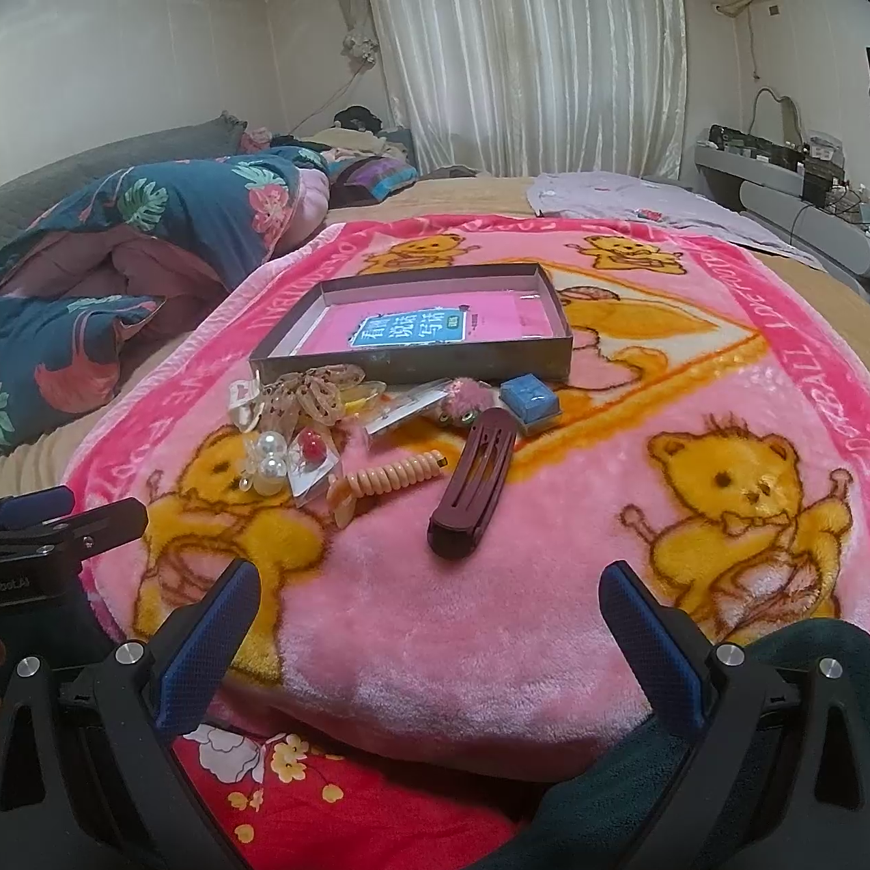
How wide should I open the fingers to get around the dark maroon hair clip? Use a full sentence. A gripper closing on the dark maroon hair clip needs an opening of about 1.3 inches.
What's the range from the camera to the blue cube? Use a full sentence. The distance between the lens and the blue cube is 11.5 inches.
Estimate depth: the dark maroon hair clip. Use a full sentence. The camera is separated from the dark maroon hair clip by 10.2 inches.
